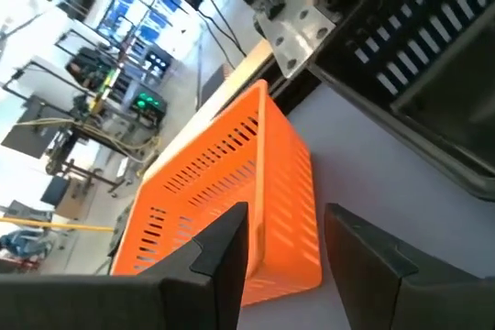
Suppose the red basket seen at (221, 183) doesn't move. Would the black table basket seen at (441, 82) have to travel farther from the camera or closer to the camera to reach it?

farther

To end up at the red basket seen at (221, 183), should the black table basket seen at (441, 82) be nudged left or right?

left

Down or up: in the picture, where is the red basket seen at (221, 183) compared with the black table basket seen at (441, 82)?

down

